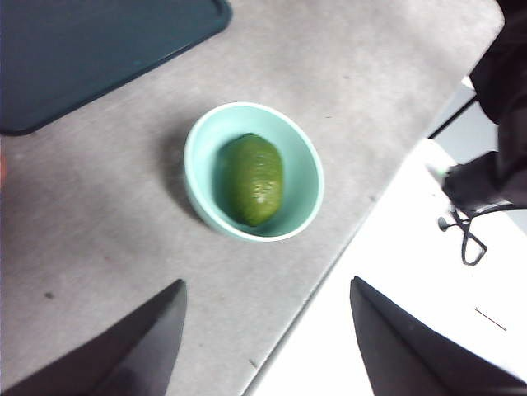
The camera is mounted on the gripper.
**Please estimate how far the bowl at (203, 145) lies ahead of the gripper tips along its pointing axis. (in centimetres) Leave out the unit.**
22.6

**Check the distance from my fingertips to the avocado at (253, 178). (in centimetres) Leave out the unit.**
19.3

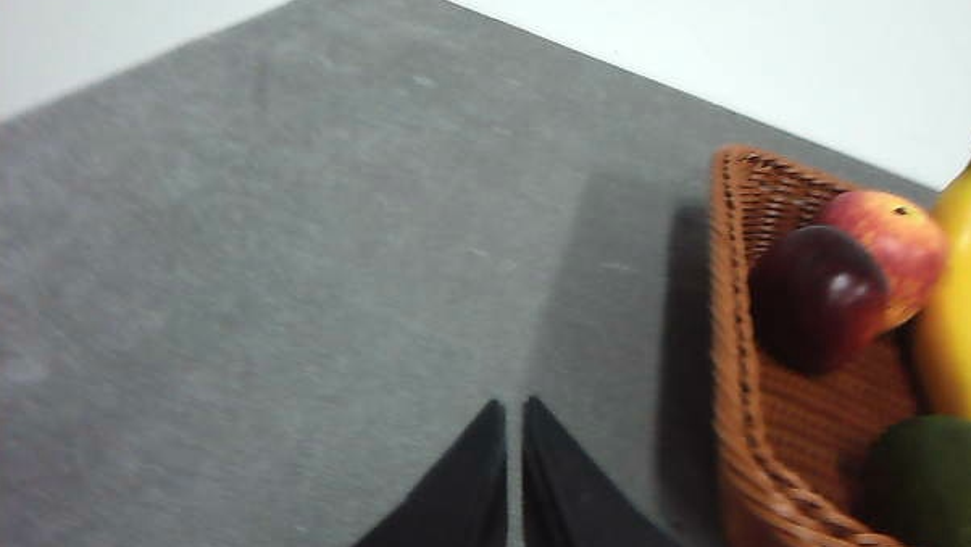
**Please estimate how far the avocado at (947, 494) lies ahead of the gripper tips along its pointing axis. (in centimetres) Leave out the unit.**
9.6

